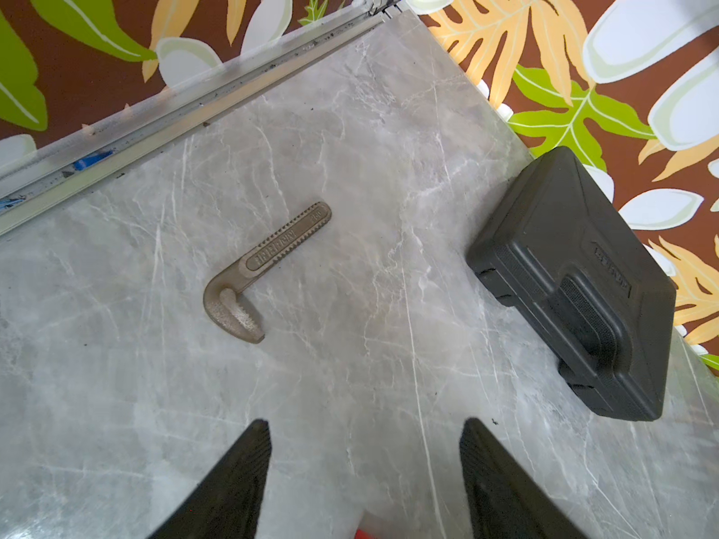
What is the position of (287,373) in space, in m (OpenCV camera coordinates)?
(-0.052, 0.071, 0.222)

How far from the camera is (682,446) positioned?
0.395 metres

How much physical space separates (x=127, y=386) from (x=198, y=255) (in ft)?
0.281

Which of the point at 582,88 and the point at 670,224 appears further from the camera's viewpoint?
the point at 670,224

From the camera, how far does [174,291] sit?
20.7 cm

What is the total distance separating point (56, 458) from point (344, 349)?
0.172m

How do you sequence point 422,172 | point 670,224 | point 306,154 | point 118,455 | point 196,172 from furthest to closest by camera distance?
1. point 670,224
2. point 422,172
3. point 306,154
4. point 196,172
5. point 118,455

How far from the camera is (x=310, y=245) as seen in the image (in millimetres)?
255

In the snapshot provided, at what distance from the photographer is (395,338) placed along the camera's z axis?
26.4 cm

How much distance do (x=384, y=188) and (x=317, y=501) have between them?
0.250m

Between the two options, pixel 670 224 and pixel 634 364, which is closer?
pixel 634 364

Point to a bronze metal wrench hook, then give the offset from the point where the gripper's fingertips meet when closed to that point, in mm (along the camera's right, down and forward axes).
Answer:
(260, 267), offset (-74, -51, 127)

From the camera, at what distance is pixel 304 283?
0.245 metres

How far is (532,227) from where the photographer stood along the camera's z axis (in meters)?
0.279

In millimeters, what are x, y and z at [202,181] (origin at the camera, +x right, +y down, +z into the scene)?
(-120, -63, 233)

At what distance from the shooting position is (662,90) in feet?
1.126

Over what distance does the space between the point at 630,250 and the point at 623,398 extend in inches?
6.18

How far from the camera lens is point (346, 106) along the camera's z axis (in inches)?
12.29
